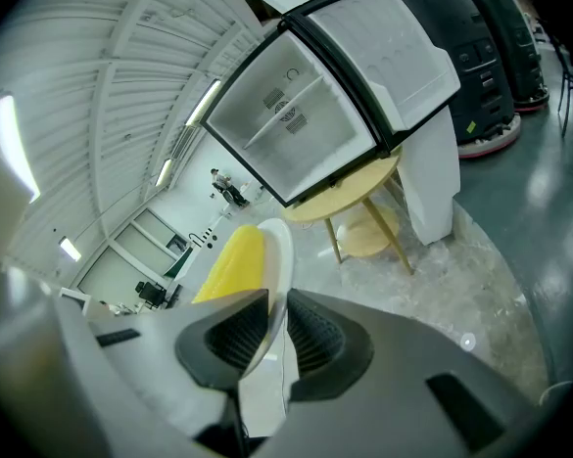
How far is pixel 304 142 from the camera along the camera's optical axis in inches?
23.38

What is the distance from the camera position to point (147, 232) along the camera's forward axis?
3.69 metres

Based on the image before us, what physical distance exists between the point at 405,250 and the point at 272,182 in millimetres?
927

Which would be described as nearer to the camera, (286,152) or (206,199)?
(286,152)

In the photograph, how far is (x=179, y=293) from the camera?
352.7 cm

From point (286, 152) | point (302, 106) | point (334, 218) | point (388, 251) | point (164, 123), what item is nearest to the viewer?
point (302, 106)

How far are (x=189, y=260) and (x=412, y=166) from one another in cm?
305.6

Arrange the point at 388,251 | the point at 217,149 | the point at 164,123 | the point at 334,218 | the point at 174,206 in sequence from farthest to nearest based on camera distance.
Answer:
the point at 174,206 → the point at 217,149 → the point at 164,123 → the point at 334,218 → the point at 388,251

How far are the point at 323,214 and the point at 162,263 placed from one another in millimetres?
5403

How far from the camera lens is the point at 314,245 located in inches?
56.66

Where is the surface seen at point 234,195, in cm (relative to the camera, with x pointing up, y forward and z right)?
(94.5, 393.9, -145.8)

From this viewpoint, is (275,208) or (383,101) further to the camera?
(275,208)

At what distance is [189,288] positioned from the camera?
7.688 ft

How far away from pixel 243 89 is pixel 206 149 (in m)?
4.56

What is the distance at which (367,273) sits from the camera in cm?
91.1

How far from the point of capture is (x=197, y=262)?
223.6 centimetres

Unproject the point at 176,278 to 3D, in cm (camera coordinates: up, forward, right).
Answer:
(-92.3, 224.5, -197.5)

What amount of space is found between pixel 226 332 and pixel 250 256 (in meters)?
0.08

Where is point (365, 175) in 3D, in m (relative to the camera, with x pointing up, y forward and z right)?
(0.163, 0.413, 0.247)

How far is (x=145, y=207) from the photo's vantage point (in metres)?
3.84

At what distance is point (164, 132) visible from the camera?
222.4 cm

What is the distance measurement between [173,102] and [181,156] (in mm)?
2148
